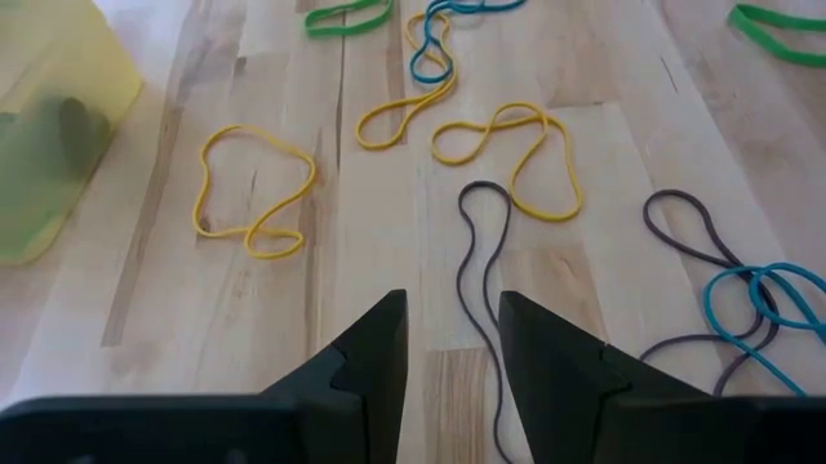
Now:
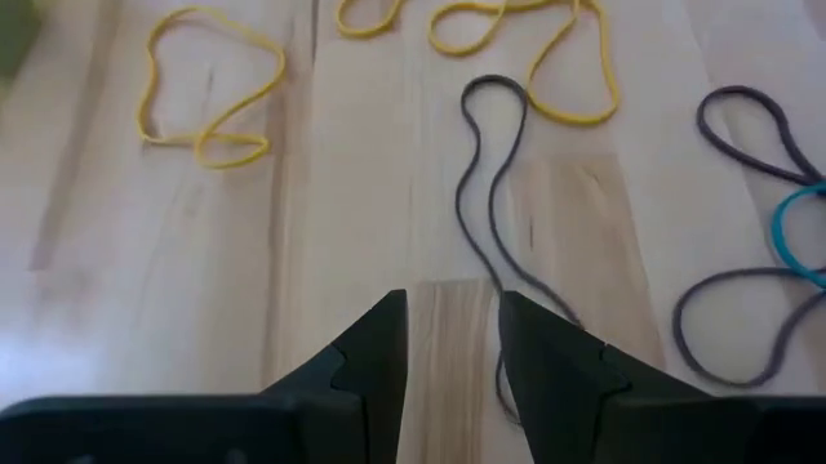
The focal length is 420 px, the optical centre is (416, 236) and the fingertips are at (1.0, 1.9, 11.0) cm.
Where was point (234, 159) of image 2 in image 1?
[275, 250]
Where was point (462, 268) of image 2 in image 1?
[464, 339]
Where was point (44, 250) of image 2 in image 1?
[114, 329]
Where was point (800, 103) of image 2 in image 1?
[721, 203]
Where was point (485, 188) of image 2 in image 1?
[480, 273]
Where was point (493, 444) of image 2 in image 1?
out of view
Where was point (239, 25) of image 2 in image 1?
[277, 139]
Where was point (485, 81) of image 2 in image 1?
[477, 186]
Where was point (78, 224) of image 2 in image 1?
[143, 306]
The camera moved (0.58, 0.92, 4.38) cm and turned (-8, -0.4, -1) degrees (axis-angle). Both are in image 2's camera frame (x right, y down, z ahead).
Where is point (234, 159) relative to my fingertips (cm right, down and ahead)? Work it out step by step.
Same point in image 1: (275, 250)
Lens distortion: small
Without the rotation = (275, 250) rotated by (8, 0.4, 1) degrees = (278, 189)
Shift in x = 278 - 234 = 44 px
Pixels from centre = 278 - 416 = -138 px
Depth = (focal length × move right - pixels from centre × move ahead) / shift = (420 × 0.58 - (-138) × 4.38) / 44 = (243.6 - (-604.44)) / 44 = 848.04 / 44 = 19.3 cm
Right of the camera = (x - centre x) × depth / focal length = (234 - 416) × 19.3 / 420 = -8.4 cm
Down from the camera = (y - centre y) × depth / focal length = (159 - 236) × 19.3 / 420 = -3.5 cm
Offset = (right, down, depth) - fingertips = (-8.4, -3.5, 19.3) - (1.0, 1.9, 11.0) = (-9.4, -5.4, 8.3) cm
Between the fingers? no
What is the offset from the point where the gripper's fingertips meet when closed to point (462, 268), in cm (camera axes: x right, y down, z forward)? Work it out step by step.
Same point in image 1: (464, 339)
Lens distortion: small, but the parallax is too slight for a reliable depth
Depth by eye ≈ 16.1 cm
Right of the camera = (x - centre x) × depth / focal length = (462 - 416) × 16.1 / 420 = 1.8 cm
Down from the camera = (y - centre y) × depth / focal length = (268 - 236) × 16.1 / 420 = 1.2 cm
Offset = (right, down, depth) - fingertips = (1.8, 1.2, 16.1) - (1.0, 1.9, 11.0) = (0.8, -0.7, 5.1) cm
Between the fingers? no
